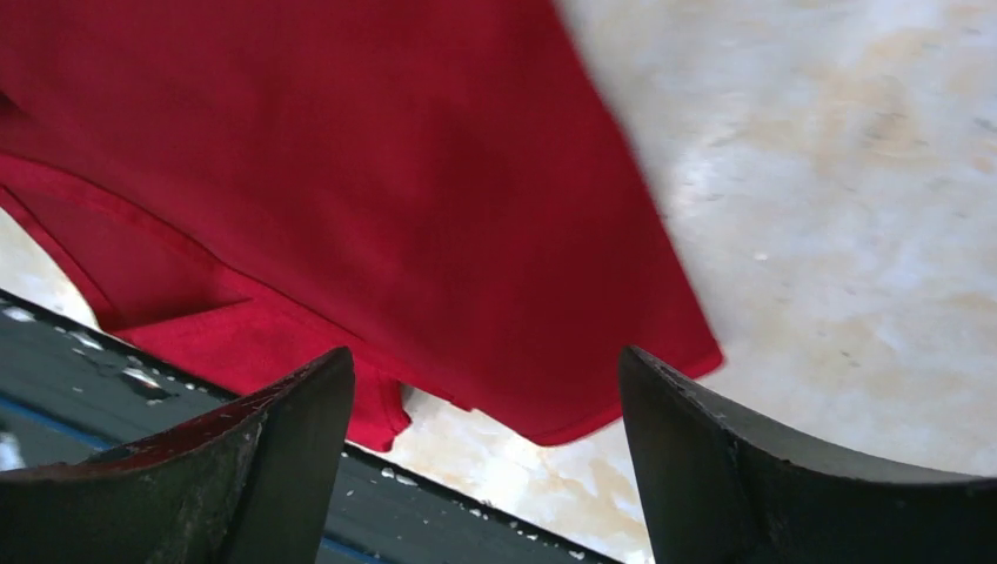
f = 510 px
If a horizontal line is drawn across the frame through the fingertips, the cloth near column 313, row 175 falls above it.
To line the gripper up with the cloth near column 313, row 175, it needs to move 6 centimetres left.
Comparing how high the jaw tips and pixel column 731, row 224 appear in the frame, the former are lower.
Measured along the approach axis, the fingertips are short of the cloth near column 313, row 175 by 6 centimetres.
